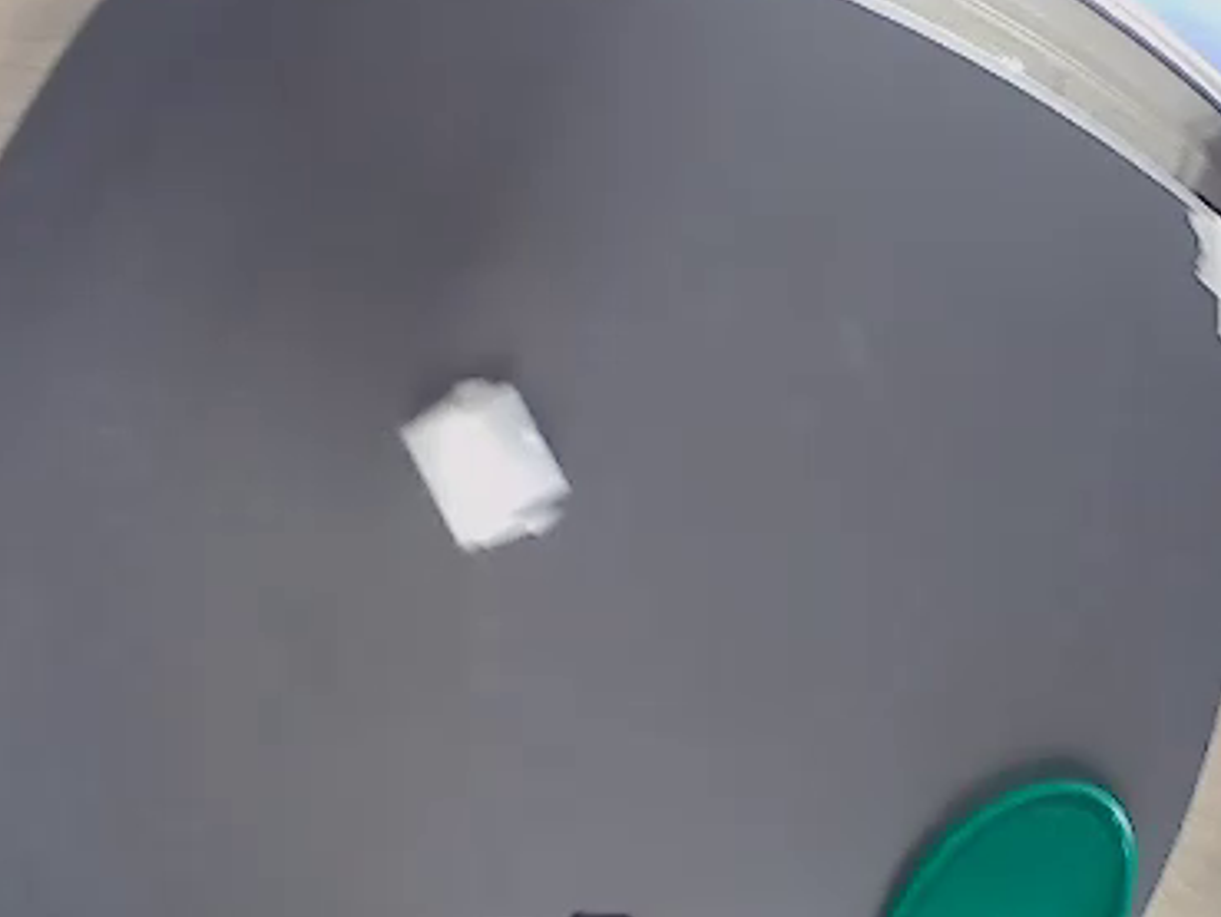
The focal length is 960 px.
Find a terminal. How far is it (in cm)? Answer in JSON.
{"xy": [484, 468], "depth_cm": 18.4}
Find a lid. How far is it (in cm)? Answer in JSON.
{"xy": [1000, 915], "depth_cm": 18.0}
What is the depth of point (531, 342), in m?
0.200
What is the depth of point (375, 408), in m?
0.194
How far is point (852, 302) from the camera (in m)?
0.209
